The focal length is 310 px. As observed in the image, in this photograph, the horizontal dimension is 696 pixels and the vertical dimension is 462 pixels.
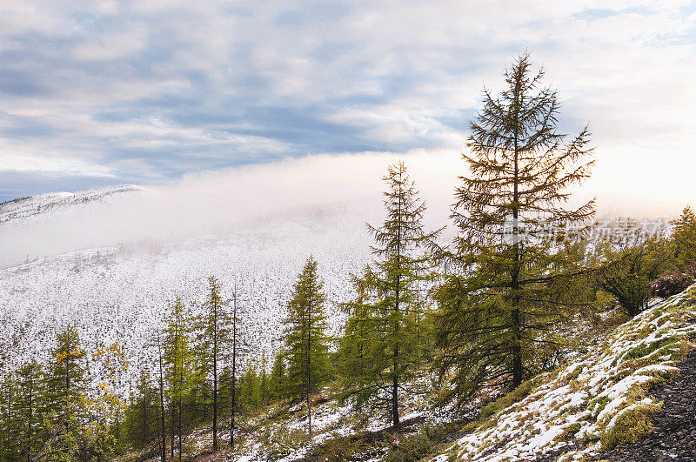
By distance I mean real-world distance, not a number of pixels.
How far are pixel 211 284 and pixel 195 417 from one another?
3130 centimetres

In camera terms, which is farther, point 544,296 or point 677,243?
point 677,243

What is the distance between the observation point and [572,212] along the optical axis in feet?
31.3

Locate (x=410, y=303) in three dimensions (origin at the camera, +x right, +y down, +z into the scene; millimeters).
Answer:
(3151, 3657, 15742)

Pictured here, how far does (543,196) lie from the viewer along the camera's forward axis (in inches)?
394

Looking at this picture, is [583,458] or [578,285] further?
[578,285]

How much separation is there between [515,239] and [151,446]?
4843 centimetres

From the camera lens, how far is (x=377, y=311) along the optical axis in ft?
51.7

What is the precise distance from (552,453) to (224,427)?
1484 inches

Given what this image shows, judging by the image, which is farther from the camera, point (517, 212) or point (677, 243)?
point (677, 243)

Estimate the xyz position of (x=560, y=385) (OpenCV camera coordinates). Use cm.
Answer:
(570, 413, 833)

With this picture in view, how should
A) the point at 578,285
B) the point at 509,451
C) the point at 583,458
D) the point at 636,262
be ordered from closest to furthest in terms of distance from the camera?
1. the point at 583,458
2. the point at 509,451
3. the point at 578,285
4. the point at 636,262

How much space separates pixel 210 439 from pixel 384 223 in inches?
1220

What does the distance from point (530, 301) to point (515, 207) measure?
10.0ft

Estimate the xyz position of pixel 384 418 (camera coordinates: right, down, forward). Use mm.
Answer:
(2165, 11270, 18641)

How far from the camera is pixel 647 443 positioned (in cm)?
421

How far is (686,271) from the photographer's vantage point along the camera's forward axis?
14.9 m

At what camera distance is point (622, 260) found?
8953 mm

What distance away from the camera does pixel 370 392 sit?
15.9 m

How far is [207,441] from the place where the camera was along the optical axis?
31.0 metres

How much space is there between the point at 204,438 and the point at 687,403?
40489mm

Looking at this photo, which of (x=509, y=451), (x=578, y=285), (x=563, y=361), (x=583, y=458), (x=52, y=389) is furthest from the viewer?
(x=52, y=389)

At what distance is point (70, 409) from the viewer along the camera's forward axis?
7184 millimetres
